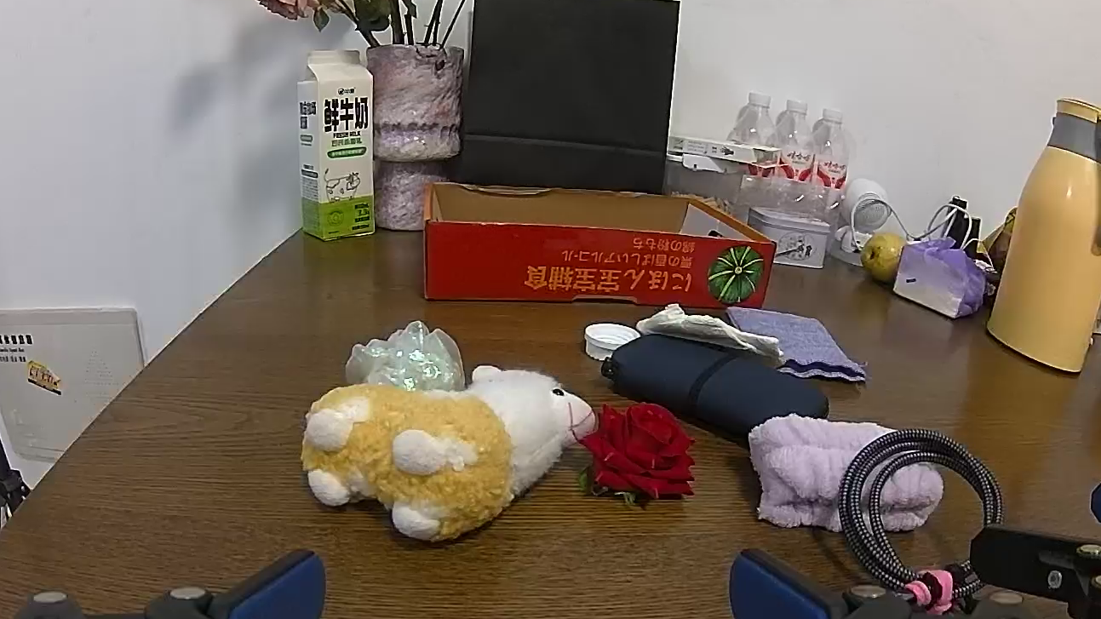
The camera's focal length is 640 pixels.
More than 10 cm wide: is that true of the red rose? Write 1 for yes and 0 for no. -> 0
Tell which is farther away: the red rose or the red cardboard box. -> The red cardboard box, by depth.
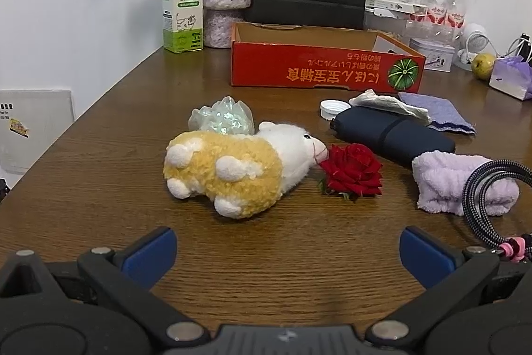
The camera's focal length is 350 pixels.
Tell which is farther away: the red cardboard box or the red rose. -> The red cardboard box, by depth.
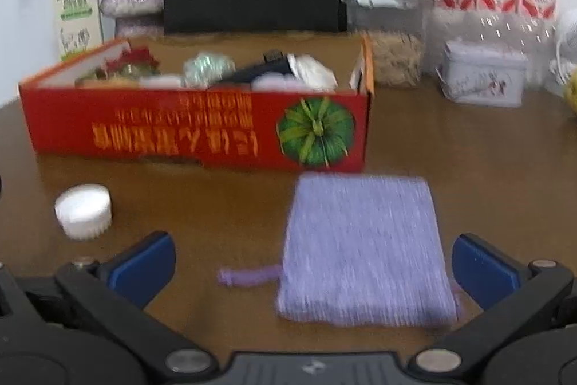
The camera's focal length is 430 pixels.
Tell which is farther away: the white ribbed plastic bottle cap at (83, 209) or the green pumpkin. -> The green pumpkin, by depth.
